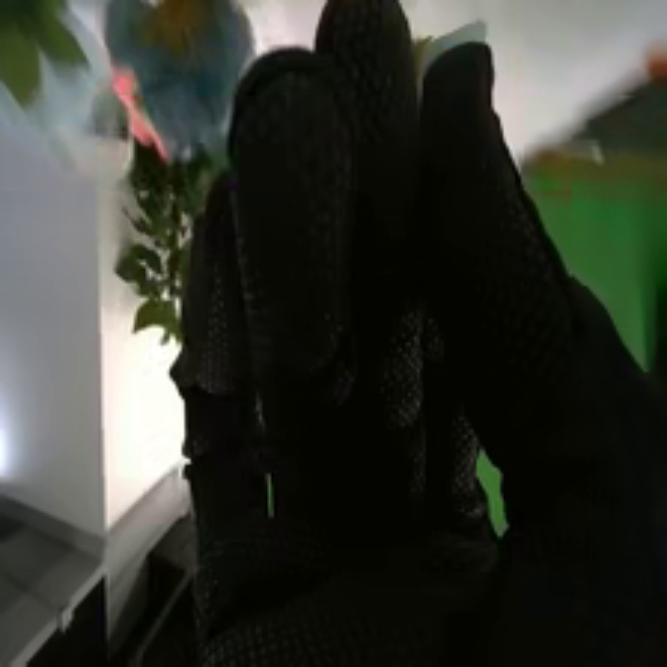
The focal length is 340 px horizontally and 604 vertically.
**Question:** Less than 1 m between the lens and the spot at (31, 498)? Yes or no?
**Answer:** No

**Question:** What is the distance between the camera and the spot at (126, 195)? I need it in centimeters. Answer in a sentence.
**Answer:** Relative to the camera, the spot at (126, 195) sits at a depth of 259.8 cm.

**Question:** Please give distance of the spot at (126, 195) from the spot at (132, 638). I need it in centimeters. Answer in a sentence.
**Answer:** distance from the spot at (126, 195) to the spot at (132, 638) is roughly 225.9 cm

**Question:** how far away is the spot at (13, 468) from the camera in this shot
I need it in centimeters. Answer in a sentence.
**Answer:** The distance between the lens and the spot at (13, 468) is 280.1 cm.

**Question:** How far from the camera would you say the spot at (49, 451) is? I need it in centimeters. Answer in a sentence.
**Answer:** The estimated depth of the spot at (49, 451) from the camera is 273.3 cm.

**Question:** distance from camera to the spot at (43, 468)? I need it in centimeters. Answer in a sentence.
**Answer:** The spot at (43, 468) has a depth from the camera of 276.1 cm.

